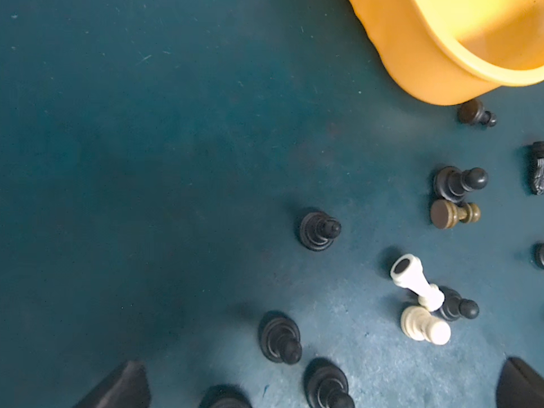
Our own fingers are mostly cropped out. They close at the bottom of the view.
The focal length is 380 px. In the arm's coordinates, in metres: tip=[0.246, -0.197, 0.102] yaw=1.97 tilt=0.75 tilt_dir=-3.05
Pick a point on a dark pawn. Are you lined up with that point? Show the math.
Dark pawn: pixel (328, 394)
Going straight down, the gripper lands at: (276, 341)
Offset right in the picture: about 0.023 m
Offset up in the picture: about -0.022 m
Picture right, in the arm's axes = (cos(yaw), sin(yaw)) = (cos(1.97), sin(1.97)) = (-0.389, 0.921)
Picture up, in the arm's axes = (-sin(yaw), cos(yaw)) = (-0.921, -0.389)
Move = offset right * picture right + offset up * picture up = 0.023 * (-0.389, 0.921) + (-0.022) * (-0.921, -0.389) = (0.011, 0.030) m
Goal = tip + move = (0.246, -0.197) + (0.011, 0.030) = (0.257, -0.167) m
Distance to move = sqrt(0.011^2 + 0.030^2) = 0.032 m
Lined up (within 0.02 m)? 0.032 >= 0.02, so no
